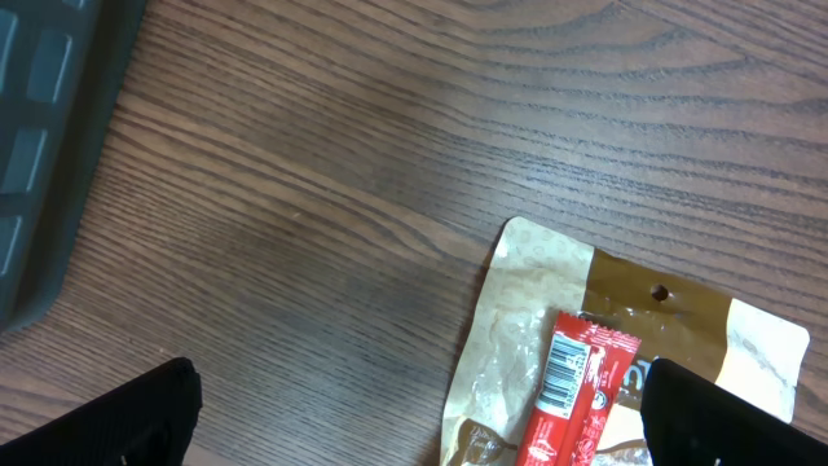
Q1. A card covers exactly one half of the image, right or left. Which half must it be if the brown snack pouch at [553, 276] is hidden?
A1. right

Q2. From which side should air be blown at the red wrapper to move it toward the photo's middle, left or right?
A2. right

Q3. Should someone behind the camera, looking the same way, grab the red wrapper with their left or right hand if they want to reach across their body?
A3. left

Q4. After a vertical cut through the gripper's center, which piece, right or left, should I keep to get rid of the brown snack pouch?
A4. left

